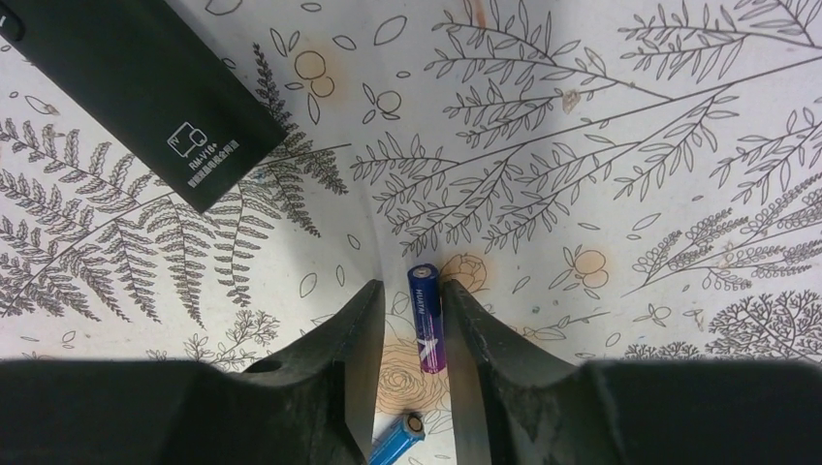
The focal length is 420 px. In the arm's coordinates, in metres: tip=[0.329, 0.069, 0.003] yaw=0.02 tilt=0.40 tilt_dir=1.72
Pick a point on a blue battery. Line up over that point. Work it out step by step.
Blue battery: pixel (424, 275)
Spot straight below the gripper: (412, 288)
Offset right in the image: about 0.004 m
Offset up in the image: about 0.007 m
Image right, in the arm's axes = (cos(yaw), sin(yaw)) = (cos(0.02), sin(0.02)) = (1.000, 0.020)
Image up, in the arm's axes = (-sin(yaw), cos(yaw)) = (-0.020, 1.000)
Move = offset right * image right + offset up * image up = 0.004 * (1.000, 0.020) + 0.007 * (-0.020, 1.000) = (0.004, 0.007) m
New position = tip + move = (0.329, 0.069) + (0.004, 0.007) = (0.333, 0.076) m
Distance to move = sqrt(0.004^2 + 0.007^2) = 0.008 m
Lined up to begin with (within 0.02 m)? 0.008 < 0.02, so yes
